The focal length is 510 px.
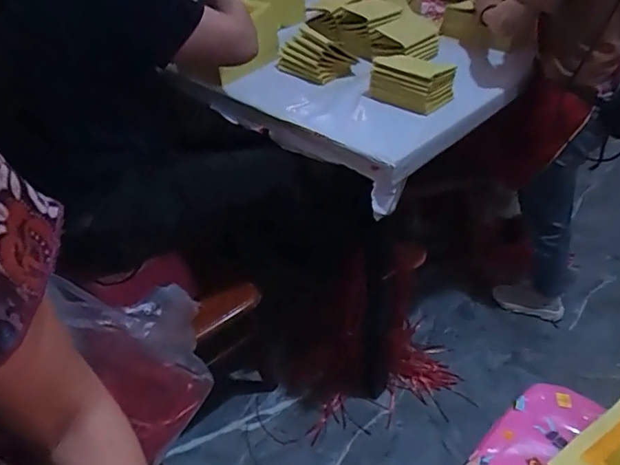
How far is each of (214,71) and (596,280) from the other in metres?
1.482

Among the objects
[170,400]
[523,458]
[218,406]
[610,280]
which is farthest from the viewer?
[610,280]

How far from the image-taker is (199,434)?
1451 millimetres

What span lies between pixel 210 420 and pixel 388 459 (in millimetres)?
516

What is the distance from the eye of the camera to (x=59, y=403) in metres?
0.331

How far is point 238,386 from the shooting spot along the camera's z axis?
5.234ft

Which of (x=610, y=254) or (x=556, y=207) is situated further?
(x=610, y=254)

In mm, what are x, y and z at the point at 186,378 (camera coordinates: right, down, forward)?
(-247, 293, 1047)

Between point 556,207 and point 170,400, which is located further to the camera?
point 556,207

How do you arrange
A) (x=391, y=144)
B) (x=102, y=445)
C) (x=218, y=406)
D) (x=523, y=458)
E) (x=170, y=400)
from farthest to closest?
1. (x=218, y=406)
2. (x=391, y=144)
3. (x=170, y=400)
4. (x=523, y=458)
5. (x=102, y=445)

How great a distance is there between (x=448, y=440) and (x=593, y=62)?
1014mm

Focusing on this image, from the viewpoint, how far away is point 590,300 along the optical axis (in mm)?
1735

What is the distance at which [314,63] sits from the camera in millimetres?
1287

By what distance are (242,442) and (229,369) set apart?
0.251 meters

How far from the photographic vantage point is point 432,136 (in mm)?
1081

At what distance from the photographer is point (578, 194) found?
217.3 centimetres

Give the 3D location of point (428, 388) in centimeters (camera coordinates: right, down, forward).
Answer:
(35.5, 46.8, 151.3)

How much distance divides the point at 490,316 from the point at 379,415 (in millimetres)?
544

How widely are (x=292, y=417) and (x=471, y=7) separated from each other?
1.273m

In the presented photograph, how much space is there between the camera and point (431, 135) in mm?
1076

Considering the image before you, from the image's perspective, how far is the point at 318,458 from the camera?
1.390 m

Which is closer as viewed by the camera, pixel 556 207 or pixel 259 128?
pixel 259 128

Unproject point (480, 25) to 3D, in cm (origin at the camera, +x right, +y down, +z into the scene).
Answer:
(45.6, -55.2, 134.1)
